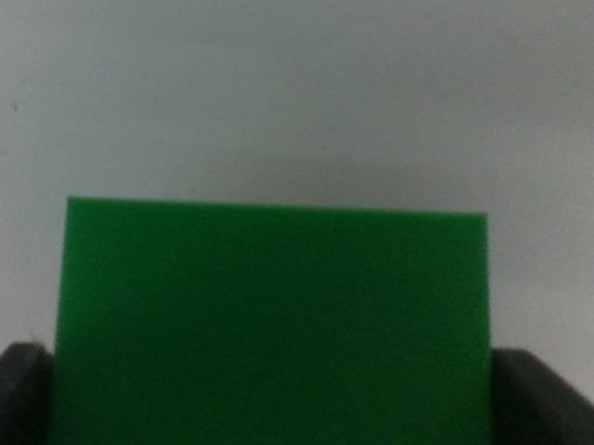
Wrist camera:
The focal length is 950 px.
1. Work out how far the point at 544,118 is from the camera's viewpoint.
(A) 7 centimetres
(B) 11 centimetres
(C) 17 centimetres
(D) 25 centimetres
D
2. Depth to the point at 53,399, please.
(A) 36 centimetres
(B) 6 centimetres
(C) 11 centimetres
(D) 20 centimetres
C
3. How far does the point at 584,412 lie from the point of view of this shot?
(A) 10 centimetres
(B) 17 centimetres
A
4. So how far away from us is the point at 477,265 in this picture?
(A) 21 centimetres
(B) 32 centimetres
A
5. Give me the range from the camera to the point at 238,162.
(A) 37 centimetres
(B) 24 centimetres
B
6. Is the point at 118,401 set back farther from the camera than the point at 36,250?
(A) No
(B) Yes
A
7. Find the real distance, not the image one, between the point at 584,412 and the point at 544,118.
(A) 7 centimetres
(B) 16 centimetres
B
